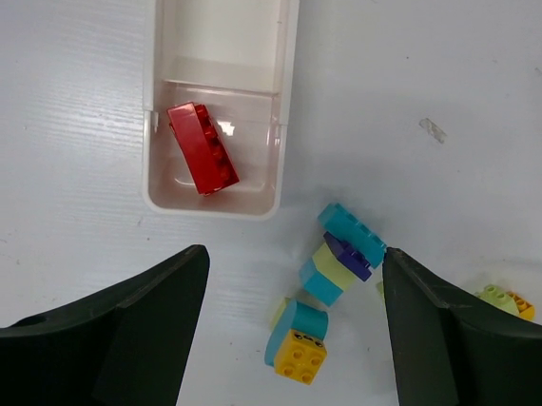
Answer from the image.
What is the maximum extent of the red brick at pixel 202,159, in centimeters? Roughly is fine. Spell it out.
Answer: Seven centimetres
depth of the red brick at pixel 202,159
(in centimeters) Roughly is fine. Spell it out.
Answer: Twenty-seven centimetres
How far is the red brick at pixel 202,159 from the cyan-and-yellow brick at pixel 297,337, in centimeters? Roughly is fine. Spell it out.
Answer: Sixteen centimetres
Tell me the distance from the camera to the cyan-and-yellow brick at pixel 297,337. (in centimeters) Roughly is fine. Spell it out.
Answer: Thirty centimetres
